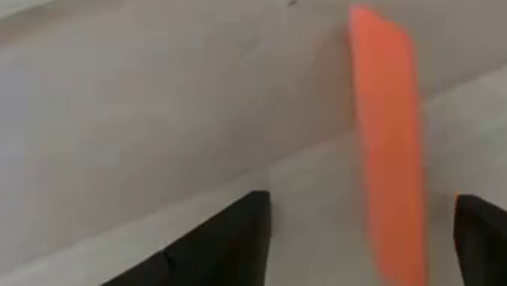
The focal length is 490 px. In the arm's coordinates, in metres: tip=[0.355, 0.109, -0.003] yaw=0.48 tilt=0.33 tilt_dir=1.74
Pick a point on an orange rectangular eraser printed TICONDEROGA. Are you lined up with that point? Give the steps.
Orange rectangular eraser printed TICONDEROGA: at (382, 50)
Going straight down, the gripper lands at: (357, 210)
Offset right in the picture ~ 0.006 m
Offset up in the picture ~ 0.037 m
Picture right, in the arm's axes = (cos(yaw), sin(yaw)) = (cos(0.48), sin(0.48)) = (0.887, 0.462)
Picture up, in the arm's axes = (-sin(yaw), cos(yaw)) = (-0.462, 0.887)
Move = offset right * picture right + offset up * picture up = 0.006 * (0.887, 0.462) + 0.037 * (-0.462, 0.887) = (-0.012, 0.036) m
Goal = tip + move = (0.355, 0.109) + (-0.012, 0.036) = (0.343, 0.145) m
Distance to move = sqrt((-0.012)**2 + 0.036**2) = 0.038 m
Lined up (within 0.02 m)? 0.038 >= 0.02, so no
